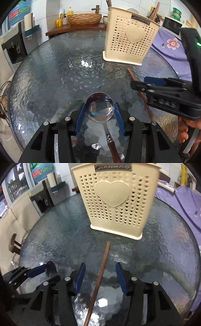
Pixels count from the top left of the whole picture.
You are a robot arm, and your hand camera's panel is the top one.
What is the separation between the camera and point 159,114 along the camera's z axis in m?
0.131

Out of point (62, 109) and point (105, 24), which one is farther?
point (105, 24)

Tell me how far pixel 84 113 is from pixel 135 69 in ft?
0.639

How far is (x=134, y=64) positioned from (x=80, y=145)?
0.844 feet

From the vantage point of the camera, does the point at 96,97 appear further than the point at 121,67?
No

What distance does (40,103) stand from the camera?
0.397ft

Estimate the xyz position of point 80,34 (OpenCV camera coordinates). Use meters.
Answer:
(-0.118, -0.299, 0.384)

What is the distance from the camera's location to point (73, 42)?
0.298 meters

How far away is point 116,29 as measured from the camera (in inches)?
5.59

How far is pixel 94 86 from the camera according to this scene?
0.533ft

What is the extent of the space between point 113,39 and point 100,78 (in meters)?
0.101

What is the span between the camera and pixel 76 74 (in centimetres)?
17.9

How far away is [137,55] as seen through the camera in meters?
0.201

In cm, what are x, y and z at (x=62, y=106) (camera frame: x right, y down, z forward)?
(-7.1, 4.2, 12.6)

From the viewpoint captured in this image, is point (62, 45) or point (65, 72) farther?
point (62, 45)

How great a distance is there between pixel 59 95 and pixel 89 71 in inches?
3.64

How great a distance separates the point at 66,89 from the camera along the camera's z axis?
0.150 meters
